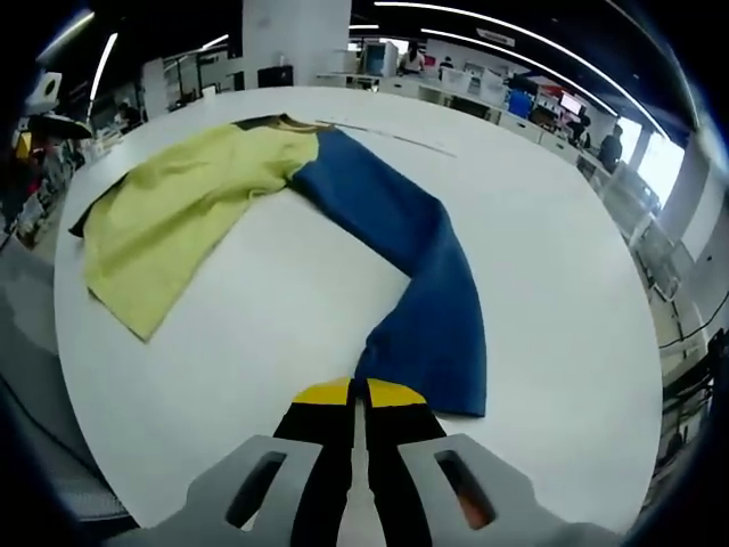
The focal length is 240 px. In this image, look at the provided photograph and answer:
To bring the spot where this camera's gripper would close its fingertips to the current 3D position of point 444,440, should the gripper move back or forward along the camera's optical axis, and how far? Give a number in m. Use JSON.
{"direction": "back", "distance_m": 0.071}

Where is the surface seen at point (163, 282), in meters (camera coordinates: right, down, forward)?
(-0.159, 0.006, 0.149)

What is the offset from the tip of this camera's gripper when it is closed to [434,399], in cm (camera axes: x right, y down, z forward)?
(2.9, 1.2, -1.5)

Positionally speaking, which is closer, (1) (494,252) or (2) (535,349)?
(2) (535,349)

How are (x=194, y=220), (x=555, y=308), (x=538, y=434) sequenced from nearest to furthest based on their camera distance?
1. (x=538, y=434)
2. (x=555, y=308)
3. (x=194, y=220)

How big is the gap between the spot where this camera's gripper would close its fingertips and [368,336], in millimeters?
22

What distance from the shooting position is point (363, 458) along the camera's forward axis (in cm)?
9.5

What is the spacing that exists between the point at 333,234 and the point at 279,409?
13.8cm

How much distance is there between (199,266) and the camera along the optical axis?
0.542 feet

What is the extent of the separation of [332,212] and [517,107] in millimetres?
2347

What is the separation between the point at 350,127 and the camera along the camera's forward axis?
402mm

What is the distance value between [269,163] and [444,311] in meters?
0.234

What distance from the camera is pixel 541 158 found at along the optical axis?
18.87 inches

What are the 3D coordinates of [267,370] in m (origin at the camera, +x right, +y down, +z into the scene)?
(-0.052, 0.054, 0.121)

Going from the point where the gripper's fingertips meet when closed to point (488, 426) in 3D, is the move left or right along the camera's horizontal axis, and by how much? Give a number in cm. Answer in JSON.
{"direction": "right", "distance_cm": 6.1}

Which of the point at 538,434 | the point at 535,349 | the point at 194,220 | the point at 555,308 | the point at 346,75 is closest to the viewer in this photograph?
the point at 538,434

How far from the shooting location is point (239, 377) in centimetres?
11.6

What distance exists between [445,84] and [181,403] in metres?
2.467

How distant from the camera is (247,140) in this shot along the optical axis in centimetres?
32.0

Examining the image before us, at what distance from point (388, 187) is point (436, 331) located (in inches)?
6.46

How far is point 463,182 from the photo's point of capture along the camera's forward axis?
0.280m

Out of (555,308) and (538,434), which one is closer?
(538,434)

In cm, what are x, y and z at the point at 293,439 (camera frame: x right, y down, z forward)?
(-2.1, 5.2, 6.1)

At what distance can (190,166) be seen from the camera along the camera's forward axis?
0.275 m

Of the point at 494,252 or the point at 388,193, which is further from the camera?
the point at 388,193

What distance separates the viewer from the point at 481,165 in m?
0.336

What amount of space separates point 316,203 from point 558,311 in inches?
9.72
